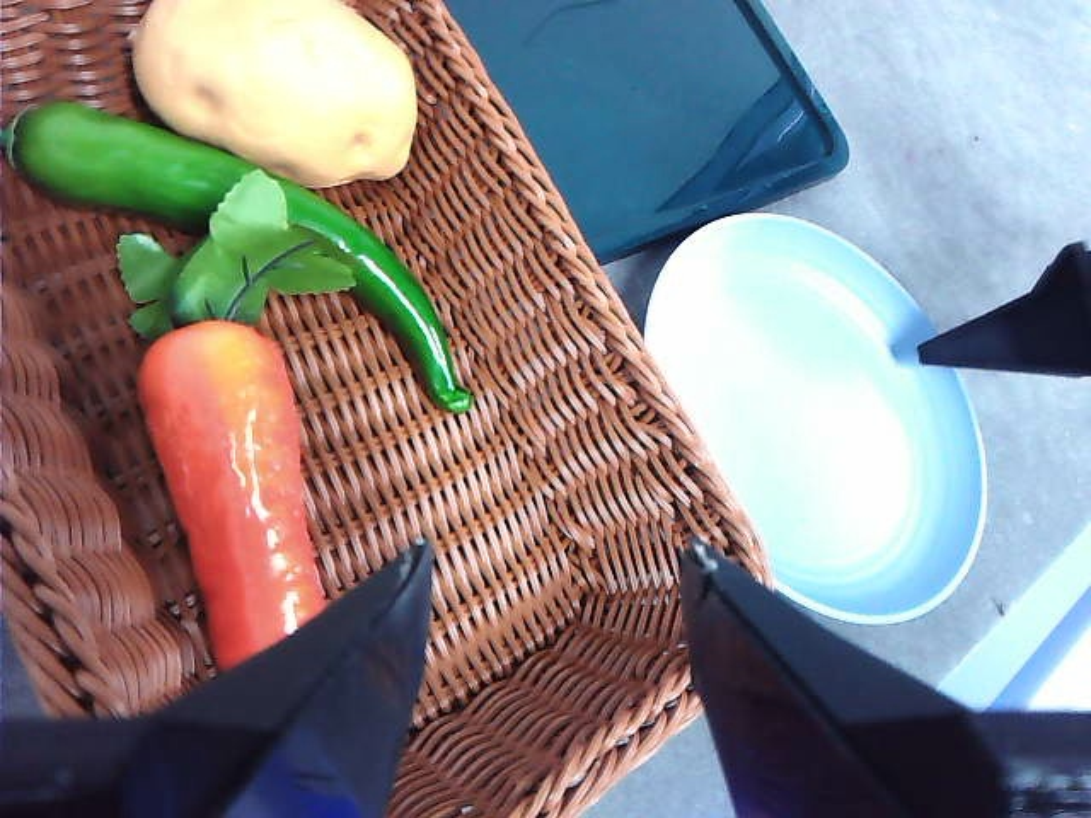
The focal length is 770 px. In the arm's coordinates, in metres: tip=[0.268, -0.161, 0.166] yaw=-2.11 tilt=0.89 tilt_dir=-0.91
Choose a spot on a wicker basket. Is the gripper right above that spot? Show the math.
Wicker basket: pixel (558, 495)
Going straight down, the gripper lands at: (374, 695)
Gap right in the picture ≈ 0.060 m
Gap up in the picture ≈ 0.072 m
Picture right, in the arm's axes = (cos(yaw), sin(yaw)) = (cos(-2.11), sin(-2.11)) = (-0.513, -0.858)
Picture up, in the arm's axes = (-sin(yaw), cos(yaw)) = (0.858, -0.513)
Move = gap right * picture right + gap up * picture up = 0.060 * (-0.513, -0.858) + 0.072 * (0.858, -0.513) = (0.031, -0.088) m
New position = tip + move = (0.268, -0.161) + (0.031, -0.088) = (0.299, -0.249) m
Distance to move = sqrt(0.031^2 + (-0.088)^2) = 0.093 m
Lined up (within 0.02 m)? 0.093 >= 0.02, so no
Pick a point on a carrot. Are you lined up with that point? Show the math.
Carrot: pixel (222, 418)
Going straight down, the gripper lands at: (374, 695)
Gap right in the picture ≈ -0.058 m
Gap up in the picture ≈ 0.067 m
Picture right, in the arm's axes = (cos(yaw), sin(yaw)) = (cos(-2.11), sin(-2.11)) = (-0.513, -0.858)
Picture up, in the arm's axes = (-sin(yaw), cos(yaw)) = (0.858, -0.513)
Move = gap right * picture right + gap up * picture up = -0.058 * (-0.513, -0.858) + 0.067 * (0.858, -0.513) = (0.087, 0.015) m
New position = tip + move = (0.268, -0.161) + (0.087, 0.015) = (0.355, -0.146) m
Distance to move = sqrt(0.087^2 + 0.015^2) = 0.088 m
Lined up (within 0.02 m)? 0.088 >= 0.02, so no
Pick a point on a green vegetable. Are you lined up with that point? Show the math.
Green vegetable: pixel (251, 254)
Going straight down, the gripper lands at: (374, 695)
Gap right in the picture ≈ -0.059 m
Gap up in the picture ≈ 0.115 m
Picture right, in the arm's axes = (cos(yaw), sin(yaw)) = (cos(-2.11), sin(-2.11)) = (-0.513, -0.858)
Picture up, in the arm's axes = (-sin(yaw), cos(yaw)) = (0.858, -0.513)
Move = gap right * picture right + gap up * picture up = -0.059 * (-0.513, -0.858) + 0.115 * (0.858, -0.513) = (0.129, -0.008) m
New position = tip + move = (0.268, -0.161) + (0.129, -0.008) = (0.397, -0.169) m
Distance to move = sqrt(0.129^2 + (-0.008)^2) = 0.129 m
Lined up (within 0.02 m)? 0.129 >= 0.02, so no
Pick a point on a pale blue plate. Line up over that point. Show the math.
Pale blue plate: pixel (781, 333)
Going straight down, the gripper lands at: (374, 695)
Gap right in the picture ≈ 0.188 m
Gap up in the picture ≈ 0.180 m
Picture right, in the arm's axes = (cos(yaw), sin(yaw)) = (cos(-2.11), sin(-2.11)) = (-0.513, -0.858)
Picture up, in the arm's axes = (-sin(yaw), cos(yaw)) = (0.858, -0.513)
Move = gap right * picture right + gap up * picture up = 0.188 * (-0.513, -0.858) + 0.180 * (0.858, -0.513) = (0.058, -0.254) m
New position = tip + move = (0.268, -0.161) + (0.058, -0.254) = (0.326, -0.415) m
Distance to move = sqrt(0.058^2 + (-0.254)^2) = 0.261 m
Already lined up (within 0.02 m)? 0.261 >= 0.02, so no
